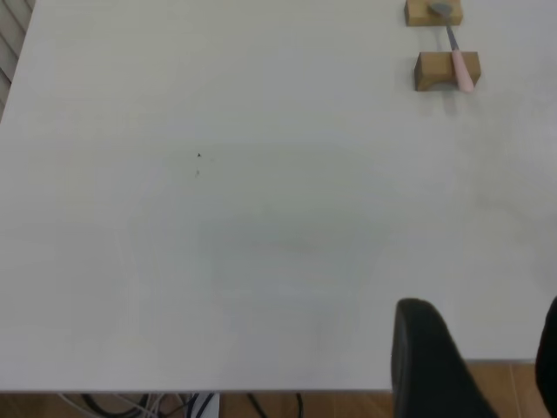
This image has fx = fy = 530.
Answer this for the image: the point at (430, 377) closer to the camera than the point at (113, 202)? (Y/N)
Y.
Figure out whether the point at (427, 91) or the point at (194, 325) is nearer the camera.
Looks like the point at (194, 325).
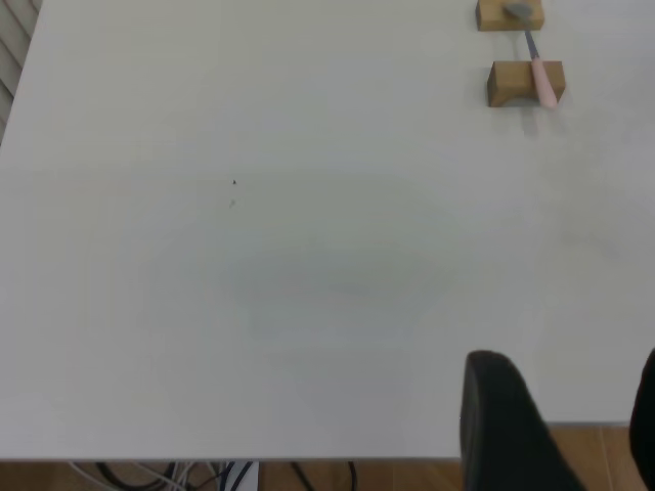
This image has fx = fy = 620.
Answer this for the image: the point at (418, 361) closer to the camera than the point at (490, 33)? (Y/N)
Y.
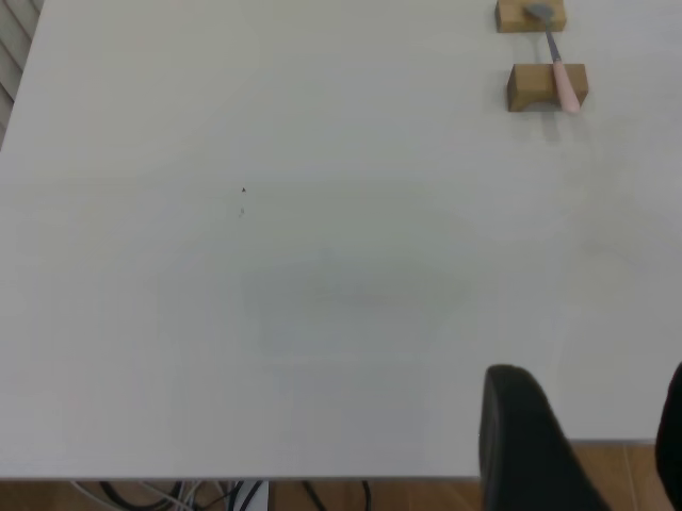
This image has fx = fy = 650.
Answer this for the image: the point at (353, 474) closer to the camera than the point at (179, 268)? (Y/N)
Y.
